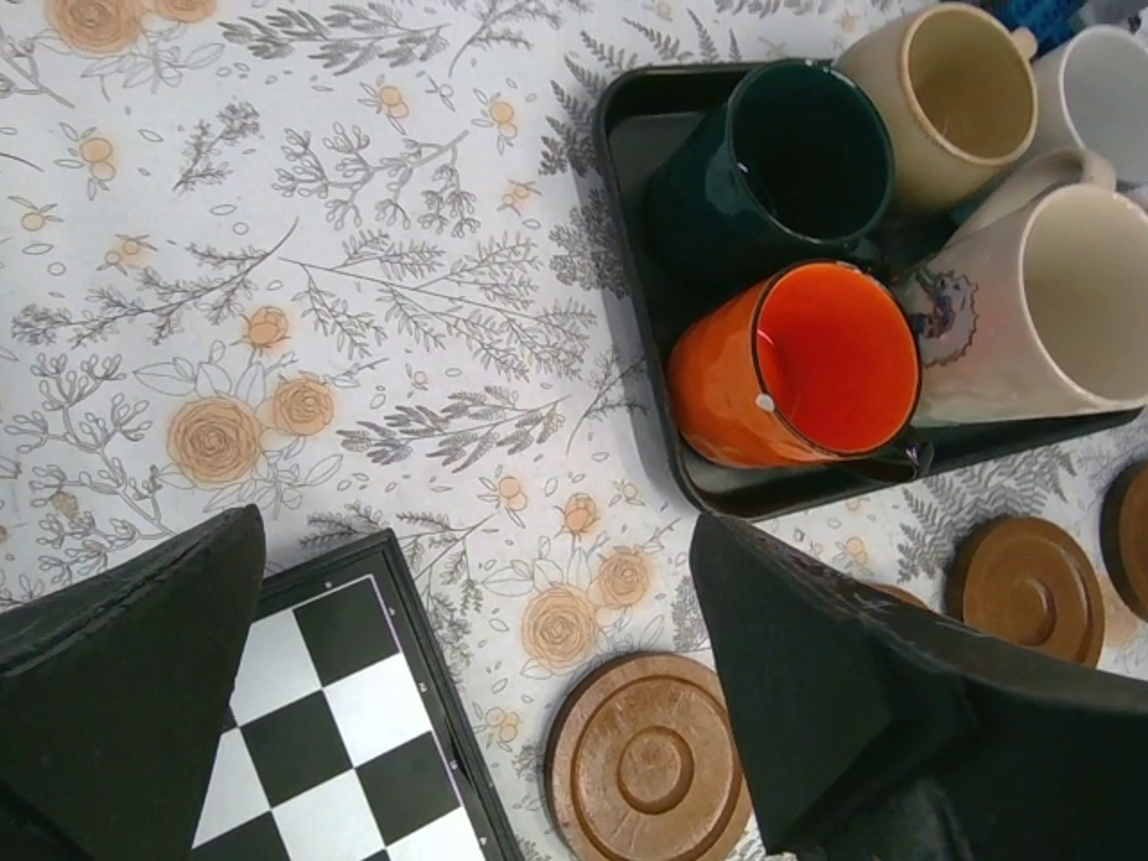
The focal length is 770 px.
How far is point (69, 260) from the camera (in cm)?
33.1
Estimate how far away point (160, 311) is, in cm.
33.9
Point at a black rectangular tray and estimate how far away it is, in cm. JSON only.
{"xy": [657, 99], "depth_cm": 41.5}
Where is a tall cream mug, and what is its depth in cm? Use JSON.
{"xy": [1043, 277], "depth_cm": 34.3}
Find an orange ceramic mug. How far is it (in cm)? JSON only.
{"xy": [795, 366], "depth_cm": 40.4}
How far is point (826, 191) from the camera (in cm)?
38.5
